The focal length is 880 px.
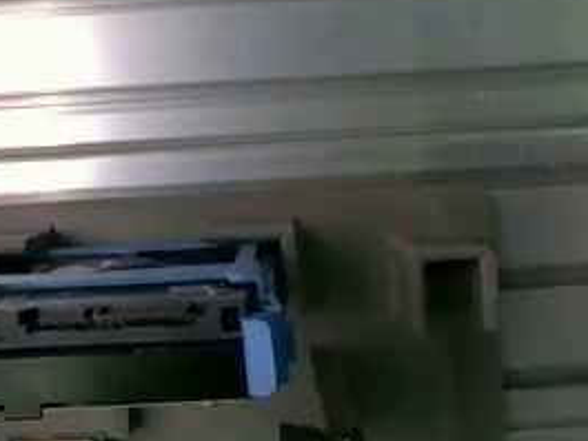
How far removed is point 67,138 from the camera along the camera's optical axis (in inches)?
13.61

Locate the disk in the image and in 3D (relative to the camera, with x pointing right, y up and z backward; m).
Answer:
(41,331), at (-0.056, -0.024, -0.196)

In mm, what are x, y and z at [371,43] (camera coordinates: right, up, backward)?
(31, 71, -346)

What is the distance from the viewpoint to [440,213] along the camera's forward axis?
0.35 meters

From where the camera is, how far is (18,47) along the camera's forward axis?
0.34 meters

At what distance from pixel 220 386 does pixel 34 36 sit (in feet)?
0.66

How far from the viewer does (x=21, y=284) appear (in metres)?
0.23

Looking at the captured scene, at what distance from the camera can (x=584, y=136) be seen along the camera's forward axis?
35.1 centimetres

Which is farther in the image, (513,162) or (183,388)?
(513,162)

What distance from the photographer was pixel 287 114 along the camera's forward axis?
347 millimetres

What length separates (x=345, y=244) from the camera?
34.7 centimetres

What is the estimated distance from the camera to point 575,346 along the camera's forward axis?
35.8 cm

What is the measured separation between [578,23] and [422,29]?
6.3cm

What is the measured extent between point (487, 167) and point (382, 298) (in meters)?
0.07

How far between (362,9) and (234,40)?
0.173ft

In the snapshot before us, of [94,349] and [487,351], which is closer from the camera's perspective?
[94,349]

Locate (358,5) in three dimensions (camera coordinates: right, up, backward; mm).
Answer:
(26, 86, -344)
